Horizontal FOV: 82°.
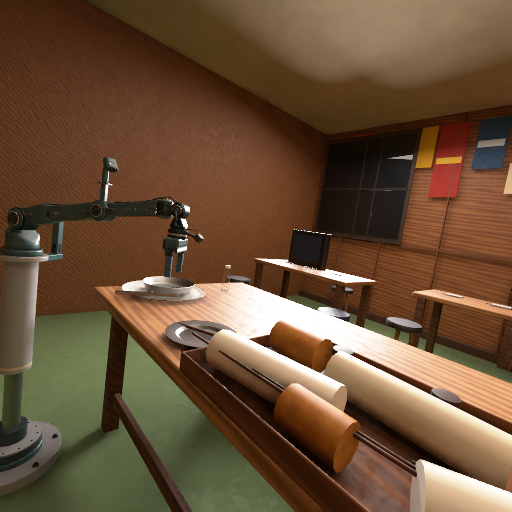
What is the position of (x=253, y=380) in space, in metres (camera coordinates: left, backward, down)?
(0.006, -0.690, 0.295)

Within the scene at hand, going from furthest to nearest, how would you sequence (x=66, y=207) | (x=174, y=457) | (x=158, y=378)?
(x=158, y=378) → (x=174, y=457) → (x=66, y=207)

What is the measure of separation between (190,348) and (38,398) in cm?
139.1

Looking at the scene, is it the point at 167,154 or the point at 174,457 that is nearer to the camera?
the point at 174,457

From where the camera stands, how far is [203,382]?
2.329 feet

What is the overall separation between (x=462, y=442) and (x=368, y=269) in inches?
170.58

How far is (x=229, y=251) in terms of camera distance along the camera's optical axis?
428.0 cm

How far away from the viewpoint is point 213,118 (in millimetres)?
3749

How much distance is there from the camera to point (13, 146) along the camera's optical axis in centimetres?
252.9

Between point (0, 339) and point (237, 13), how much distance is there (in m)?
2.981

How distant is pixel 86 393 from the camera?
1798 mm

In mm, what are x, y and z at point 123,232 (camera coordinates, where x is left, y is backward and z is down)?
(1479, -3252, -262)

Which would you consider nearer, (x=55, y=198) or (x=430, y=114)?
(x=55, y=198)

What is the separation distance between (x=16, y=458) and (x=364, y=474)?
1431 mm

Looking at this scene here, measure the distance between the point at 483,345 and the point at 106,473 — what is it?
4.082 meters

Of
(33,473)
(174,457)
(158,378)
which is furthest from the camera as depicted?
(158,378)

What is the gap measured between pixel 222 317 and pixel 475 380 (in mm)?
974

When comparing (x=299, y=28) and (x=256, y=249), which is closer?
(x=299, y=28)

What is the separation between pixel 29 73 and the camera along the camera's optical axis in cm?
251.9

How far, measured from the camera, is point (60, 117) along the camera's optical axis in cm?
271.1

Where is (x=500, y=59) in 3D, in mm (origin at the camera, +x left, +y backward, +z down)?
(-2253, -2684, -1811)

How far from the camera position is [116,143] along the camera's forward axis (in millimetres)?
3056

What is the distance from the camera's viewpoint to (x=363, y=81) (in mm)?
3377
